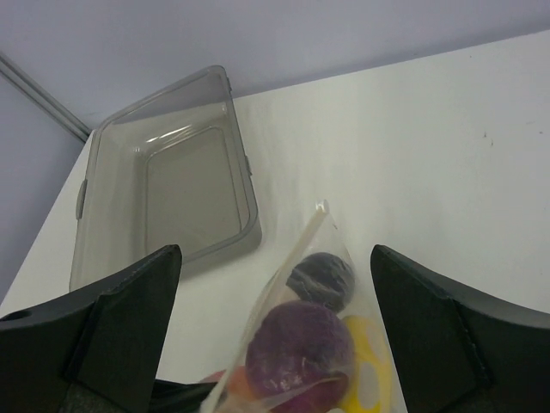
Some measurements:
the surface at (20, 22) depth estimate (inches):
25.3
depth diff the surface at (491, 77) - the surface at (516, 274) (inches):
6.0
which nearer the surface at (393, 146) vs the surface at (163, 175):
surface at (393, 146)
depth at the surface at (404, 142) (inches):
20.7
